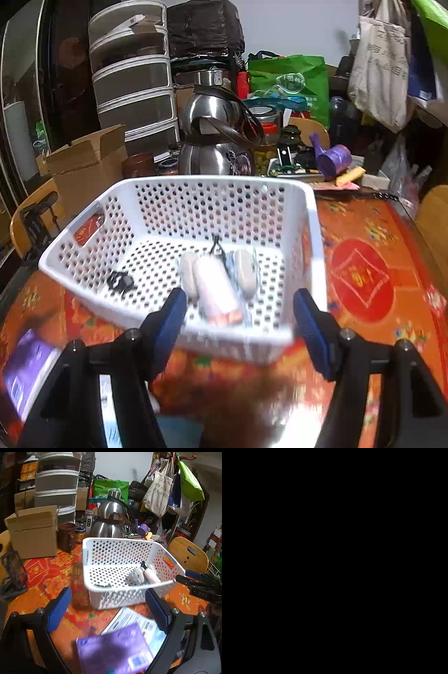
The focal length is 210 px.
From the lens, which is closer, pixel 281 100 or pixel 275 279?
pixel 275 279

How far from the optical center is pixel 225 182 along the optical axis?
28.8 centimetres

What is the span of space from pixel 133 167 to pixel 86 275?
0.28 m

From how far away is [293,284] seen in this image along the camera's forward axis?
8.94 inches

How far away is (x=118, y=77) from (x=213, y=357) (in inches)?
24.80

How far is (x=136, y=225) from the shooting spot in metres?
0.36

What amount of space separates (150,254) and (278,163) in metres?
0.36

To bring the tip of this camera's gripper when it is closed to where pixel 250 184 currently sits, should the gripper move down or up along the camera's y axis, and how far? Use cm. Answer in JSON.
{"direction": "up", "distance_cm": 9.7}

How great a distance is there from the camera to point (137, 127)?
498 mm

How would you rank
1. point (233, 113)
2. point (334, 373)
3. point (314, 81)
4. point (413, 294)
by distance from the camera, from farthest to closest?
point (314, 81)
point (233, 113)
point (413, 294)
point (334, 373)

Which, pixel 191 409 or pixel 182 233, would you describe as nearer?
pixel 191 409

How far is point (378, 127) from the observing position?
652 millimetres

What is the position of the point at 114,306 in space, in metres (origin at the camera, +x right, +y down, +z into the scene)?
(-0.084, 0.060, 0.135)

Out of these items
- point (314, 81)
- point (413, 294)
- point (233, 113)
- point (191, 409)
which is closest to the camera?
point (191, 409)

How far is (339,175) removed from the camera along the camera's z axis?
0.47 meters

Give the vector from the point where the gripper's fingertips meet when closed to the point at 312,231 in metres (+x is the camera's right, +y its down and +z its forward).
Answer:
(0.069, -0.038, 0.050)

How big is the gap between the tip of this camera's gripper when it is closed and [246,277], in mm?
105

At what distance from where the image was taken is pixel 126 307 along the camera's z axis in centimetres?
13.3

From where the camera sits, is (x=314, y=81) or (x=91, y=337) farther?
(x=314, y=81)

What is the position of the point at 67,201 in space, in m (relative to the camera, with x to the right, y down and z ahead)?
(-0.445, -0.070, 0.477)

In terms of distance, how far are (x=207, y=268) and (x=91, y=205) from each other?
0.20 meters

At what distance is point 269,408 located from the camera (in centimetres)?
15.2

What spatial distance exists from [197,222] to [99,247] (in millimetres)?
163

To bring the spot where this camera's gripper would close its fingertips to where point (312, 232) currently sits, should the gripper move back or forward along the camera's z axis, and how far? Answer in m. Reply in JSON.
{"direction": "forward", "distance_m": 0.051}

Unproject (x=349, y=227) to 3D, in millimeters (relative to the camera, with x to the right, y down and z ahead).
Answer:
(245, 4, 363)

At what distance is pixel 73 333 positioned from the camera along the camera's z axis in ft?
0.76

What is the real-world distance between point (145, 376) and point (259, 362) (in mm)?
179
